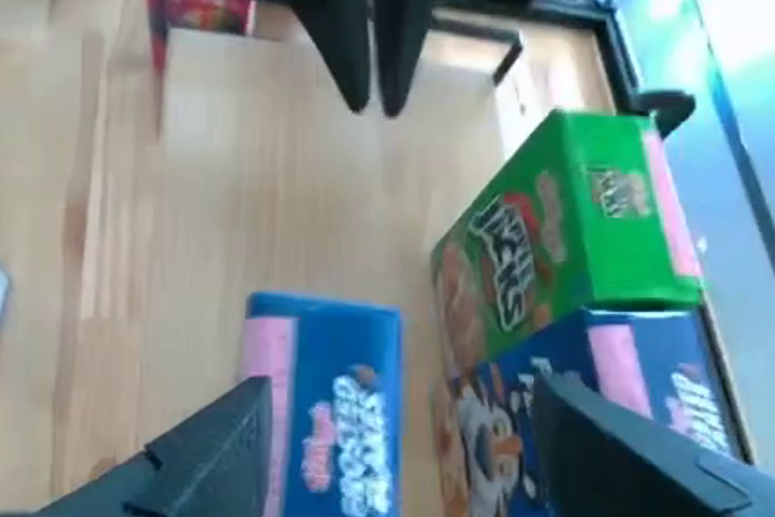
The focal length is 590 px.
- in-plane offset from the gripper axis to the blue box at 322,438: left by 2cm, then down by 2cm
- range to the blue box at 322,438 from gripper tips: 4cm
